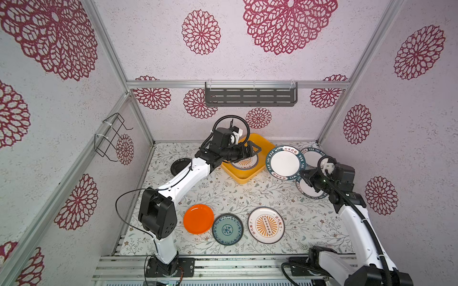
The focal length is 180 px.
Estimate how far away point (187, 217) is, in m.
0.90
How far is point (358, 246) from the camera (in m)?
0.46
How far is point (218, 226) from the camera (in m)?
0.87
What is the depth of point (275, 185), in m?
1.02
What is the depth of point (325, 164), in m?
0.73
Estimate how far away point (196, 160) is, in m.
0.59
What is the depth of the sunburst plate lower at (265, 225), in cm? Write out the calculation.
Real size ≈ 17.1 cm
Opposite edges: (265, 207), (265, 243)
Apparent size = 243 - 207 = 36 px
Depth = focal length · real size / apparent size = 180 · 17.1 / 36 = 85.5 cm
